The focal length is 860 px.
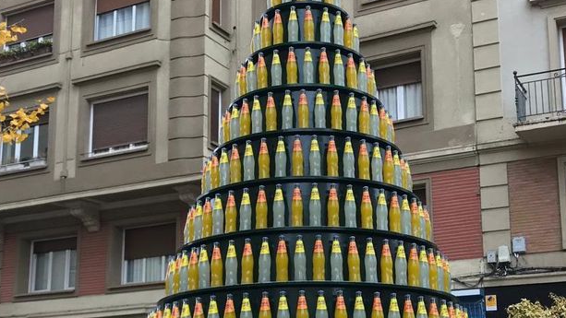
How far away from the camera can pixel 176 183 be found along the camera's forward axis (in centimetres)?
1946

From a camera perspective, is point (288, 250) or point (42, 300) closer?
point (288, 250)

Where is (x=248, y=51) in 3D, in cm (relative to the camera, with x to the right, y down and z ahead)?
(-81, -259, 2094)

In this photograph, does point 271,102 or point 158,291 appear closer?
point 271,102

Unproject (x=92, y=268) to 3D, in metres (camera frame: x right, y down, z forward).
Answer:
(-4.67, 2.71, 21.19)

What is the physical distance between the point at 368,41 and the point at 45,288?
34.0ft

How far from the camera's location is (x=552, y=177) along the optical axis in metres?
16.9

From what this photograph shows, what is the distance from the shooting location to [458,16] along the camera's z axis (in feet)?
61.4

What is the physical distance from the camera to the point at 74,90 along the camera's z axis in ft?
72.0

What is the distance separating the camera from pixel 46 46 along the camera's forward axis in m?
22.8

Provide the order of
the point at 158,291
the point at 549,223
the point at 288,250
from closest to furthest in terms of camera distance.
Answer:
the point at 288,250 → the point at 549,223 → the point at 158,291

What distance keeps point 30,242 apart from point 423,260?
684 inches

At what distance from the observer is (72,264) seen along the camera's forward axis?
2186 cm

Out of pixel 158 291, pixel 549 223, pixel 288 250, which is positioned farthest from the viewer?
pixel 158 291

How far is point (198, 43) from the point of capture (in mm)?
20513

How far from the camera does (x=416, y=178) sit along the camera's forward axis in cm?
1839

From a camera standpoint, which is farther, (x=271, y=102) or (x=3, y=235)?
(x=3, y=235)

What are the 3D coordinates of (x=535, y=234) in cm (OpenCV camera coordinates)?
(499, 149, 1670)

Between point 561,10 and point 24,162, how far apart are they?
1357 cm

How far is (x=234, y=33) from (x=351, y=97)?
1430cm

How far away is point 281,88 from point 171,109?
12846 millimetres

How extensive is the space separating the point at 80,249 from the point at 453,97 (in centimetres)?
988

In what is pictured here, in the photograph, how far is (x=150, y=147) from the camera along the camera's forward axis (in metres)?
20.2
